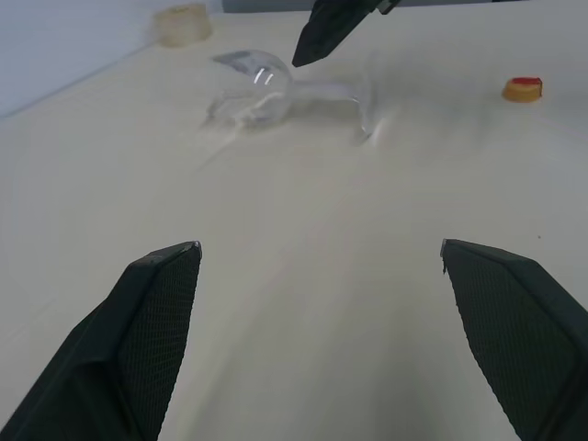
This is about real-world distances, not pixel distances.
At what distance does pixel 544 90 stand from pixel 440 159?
0.507 feet

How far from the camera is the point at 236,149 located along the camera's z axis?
13.52 inches

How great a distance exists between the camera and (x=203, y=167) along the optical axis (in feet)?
1.09

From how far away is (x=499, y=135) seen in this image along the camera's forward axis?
0.30 meters

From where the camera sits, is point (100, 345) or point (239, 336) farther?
point (239, 336)

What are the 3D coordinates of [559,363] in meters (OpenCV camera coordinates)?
(0.045, 0.024, 0.060)

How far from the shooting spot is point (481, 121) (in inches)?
12.57

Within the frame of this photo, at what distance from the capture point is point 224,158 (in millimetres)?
335

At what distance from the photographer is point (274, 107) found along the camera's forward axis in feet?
1.23

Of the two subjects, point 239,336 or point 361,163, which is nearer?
point 239,336

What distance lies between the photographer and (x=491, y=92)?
13.89 inches

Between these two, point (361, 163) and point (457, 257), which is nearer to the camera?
point (457, 257)

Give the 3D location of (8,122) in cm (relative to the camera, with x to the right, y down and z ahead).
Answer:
(-41.2, -14.4, 51.5)

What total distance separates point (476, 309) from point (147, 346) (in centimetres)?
7.3

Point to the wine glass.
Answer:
[253, 87]

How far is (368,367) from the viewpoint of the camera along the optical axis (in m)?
0.17

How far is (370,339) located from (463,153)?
7.41 inches

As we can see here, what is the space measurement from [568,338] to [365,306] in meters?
0.14
